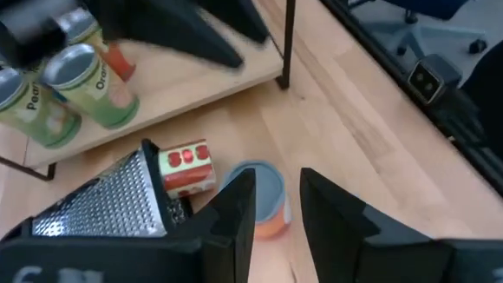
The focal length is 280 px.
Is the gripper to the left of the flat metal grater at pixel (101,205) in the image?
No
sideways offset the red can at pixel (186,166) vs gripper
No need to be exact. Reply in plain English.
About 8cm left.
Please estimate how far the red can at pixel (186,166) lies ahead of the gripper tips along its pointing axis. No need to be exact. Reply in plain English.
I'd say 19cm.
